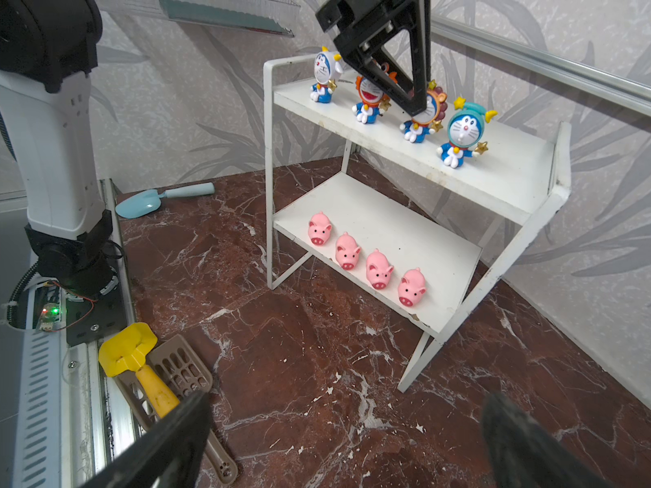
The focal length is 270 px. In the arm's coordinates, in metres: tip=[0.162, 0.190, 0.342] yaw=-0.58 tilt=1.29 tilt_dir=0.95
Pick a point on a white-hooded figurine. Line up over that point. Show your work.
White-hooded figurine: pixel (322, 70)
Spot straight below the gripper: below the picture
Gap right in the picture ≈ -0.021 m
Gap up in the picture ≈ 0.282 m
Picture right, in the arm's axes = (cos(yaw), sin(yaw)) = (cos(-0.58), sin(-0.58)) = (0.836, -0.548)
Picture up, in the arm's axes = (-sin(yaw), cos(yaw)) = (0.548, 0.836)
Move = gap right × picture right + gap up × picture up = -0.021 × (0.836, -0.548) + 0.282 × (0.548, 0.836) = (0.137, 0.247) m
New position = tip + move = (0.162, 0.190) + (0.137, 0.247) = (0.299, 0.437) m
Distance to move = √(0.137² + 0.247²) = 0.282 m
Lined up to begin with (within 0.02 m)? 0.282 ≥ 0.02, so no
